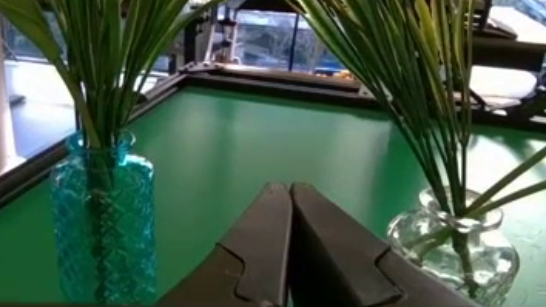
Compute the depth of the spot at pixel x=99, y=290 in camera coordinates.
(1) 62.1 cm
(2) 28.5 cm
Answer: (2) 28.5 cm
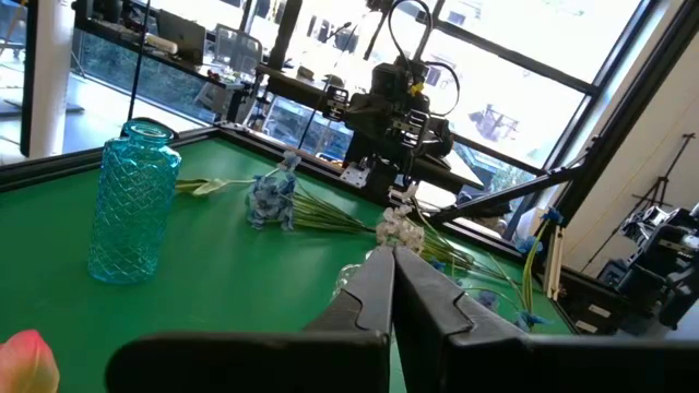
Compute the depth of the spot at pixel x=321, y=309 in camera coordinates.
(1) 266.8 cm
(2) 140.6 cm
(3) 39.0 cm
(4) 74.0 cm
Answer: (3) 39.0 cm
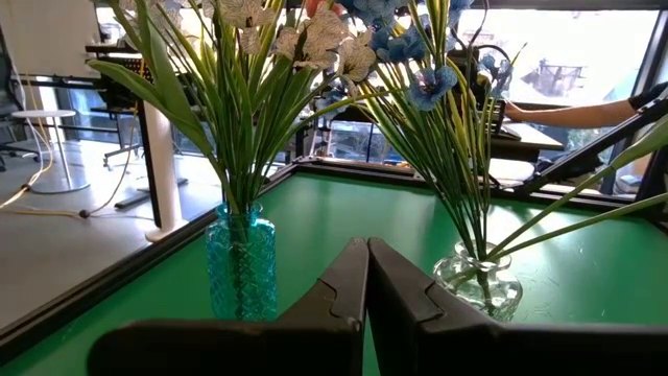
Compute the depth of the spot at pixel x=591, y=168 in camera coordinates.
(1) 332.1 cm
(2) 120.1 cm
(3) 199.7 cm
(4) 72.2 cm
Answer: (4) 72.2 cm
